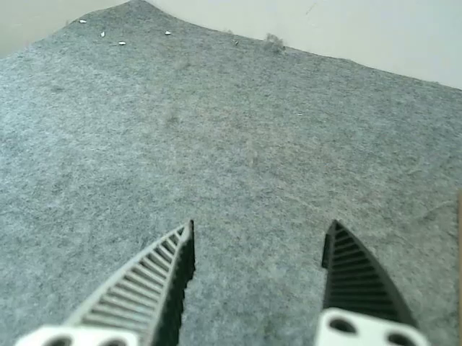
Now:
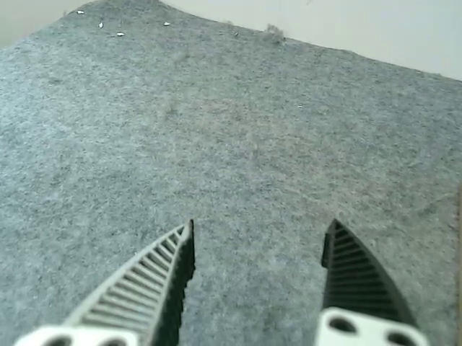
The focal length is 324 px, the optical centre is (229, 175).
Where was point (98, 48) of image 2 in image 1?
[100, 57]
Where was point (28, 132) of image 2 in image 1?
[30, 140]
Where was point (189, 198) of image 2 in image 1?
[189, 205]
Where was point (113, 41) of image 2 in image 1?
[115, 50]
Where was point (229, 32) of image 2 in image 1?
[229, 41]
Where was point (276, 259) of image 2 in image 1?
[276, 267]
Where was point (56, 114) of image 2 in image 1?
[58, 122]
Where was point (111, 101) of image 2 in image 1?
[113, 109]
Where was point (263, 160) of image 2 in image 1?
[263, 167]
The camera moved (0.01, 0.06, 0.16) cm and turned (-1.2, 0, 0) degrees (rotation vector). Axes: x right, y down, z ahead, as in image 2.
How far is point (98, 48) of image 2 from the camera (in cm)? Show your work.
In image 1: (100, 57)
Lens distortion: small
With the camera's turn undone = (100, 57) rotated by (1.2, 0, 0) degrees = (99, 49)
Parallax in x = 99 - 98 = 1 px, too small to triangulate
Depth ≈ 34.5 cm
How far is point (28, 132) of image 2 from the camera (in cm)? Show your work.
In image 1: (30, 140)
Lens distortion: small
With the camera's turn undone = (30, 140) rotated by (1.2, 0, 0) degrees = (30, 133)
Parallax in x = 30 - 28 = 2 px, too small to triangulate
Depth ≈ 26.7 cm
